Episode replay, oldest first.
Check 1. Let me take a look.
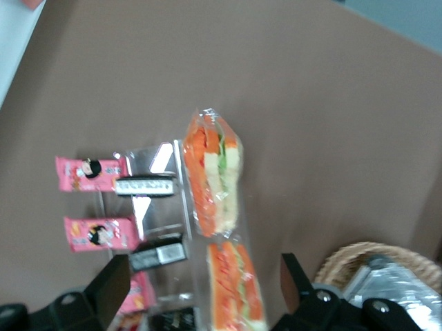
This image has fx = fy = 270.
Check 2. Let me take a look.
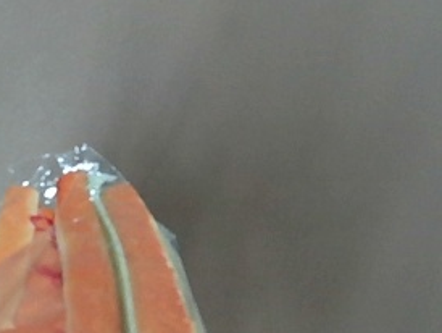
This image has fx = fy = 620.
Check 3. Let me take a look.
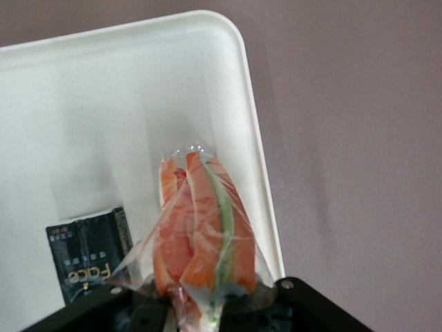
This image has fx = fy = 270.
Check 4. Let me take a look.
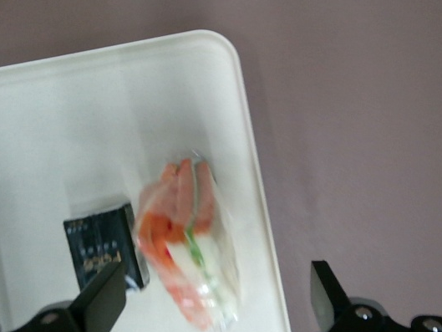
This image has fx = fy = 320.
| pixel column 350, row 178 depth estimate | 12 inches |
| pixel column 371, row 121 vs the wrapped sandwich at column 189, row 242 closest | the wrapped sandwich at column 189, row 242 |
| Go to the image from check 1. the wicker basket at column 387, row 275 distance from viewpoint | 17 inches |
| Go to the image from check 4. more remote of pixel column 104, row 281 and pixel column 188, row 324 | pixel column 188, row 324 |
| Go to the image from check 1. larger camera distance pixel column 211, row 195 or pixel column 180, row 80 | pixel column 180, row 80 |
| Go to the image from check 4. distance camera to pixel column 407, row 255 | 12 inches |
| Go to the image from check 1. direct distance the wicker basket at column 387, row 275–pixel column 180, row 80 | 19 inches |
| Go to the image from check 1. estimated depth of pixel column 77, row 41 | 19 inches |
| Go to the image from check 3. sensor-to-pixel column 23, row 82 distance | 9 inches |
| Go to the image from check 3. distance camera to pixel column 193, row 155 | 7 inches |
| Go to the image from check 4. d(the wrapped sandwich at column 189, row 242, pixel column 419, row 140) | 9 inches |
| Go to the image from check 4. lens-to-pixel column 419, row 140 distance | 12 inches |
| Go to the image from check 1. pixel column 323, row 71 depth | 19 inches |
